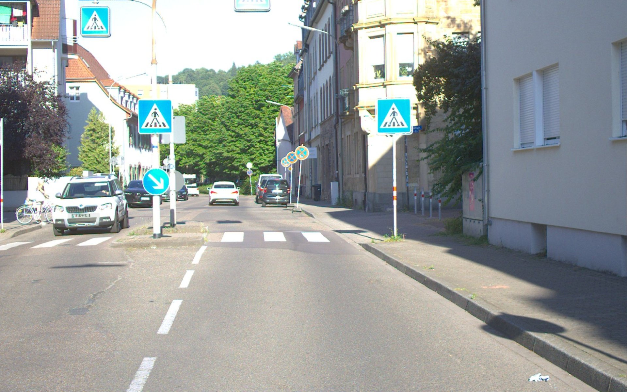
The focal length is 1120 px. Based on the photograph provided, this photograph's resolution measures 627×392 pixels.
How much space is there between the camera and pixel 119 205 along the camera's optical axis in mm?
32073

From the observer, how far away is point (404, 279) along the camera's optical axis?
16684 mm

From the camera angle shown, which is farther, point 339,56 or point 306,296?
point 339,56

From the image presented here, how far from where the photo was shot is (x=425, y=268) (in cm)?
1726

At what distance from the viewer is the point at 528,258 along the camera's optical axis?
739 inches

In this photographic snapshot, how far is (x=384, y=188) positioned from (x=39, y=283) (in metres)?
28.1

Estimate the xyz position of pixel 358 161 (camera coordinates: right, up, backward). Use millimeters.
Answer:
(2236, 1444, -52806)

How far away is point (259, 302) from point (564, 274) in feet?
16.1

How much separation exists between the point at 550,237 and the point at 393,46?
954 inches

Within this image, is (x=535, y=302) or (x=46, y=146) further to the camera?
(x=46, y=146)

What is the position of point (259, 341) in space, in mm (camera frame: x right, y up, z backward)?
(-480, -1371, -10352)

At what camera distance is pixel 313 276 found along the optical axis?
56.7ft

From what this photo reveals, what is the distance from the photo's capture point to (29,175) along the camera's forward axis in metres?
60.8

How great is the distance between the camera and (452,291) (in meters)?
14.2

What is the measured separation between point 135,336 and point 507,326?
143 inches

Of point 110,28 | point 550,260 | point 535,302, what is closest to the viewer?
point 535,302

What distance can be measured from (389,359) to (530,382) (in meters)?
1.42

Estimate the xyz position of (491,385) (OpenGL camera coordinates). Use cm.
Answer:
(132, -141, -817)

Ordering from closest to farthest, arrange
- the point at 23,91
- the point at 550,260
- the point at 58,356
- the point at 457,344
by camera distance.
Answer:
the point at 58,356 → the point at 457,344 → the point at 550,260 → the point at 23,91

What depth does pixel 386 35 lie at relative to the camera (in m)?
42.6

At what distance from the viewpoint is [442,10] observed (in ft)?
138

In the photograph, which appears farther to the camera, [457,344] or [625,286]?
[625,286]

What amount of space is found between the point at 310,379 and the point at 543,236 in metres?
11.6
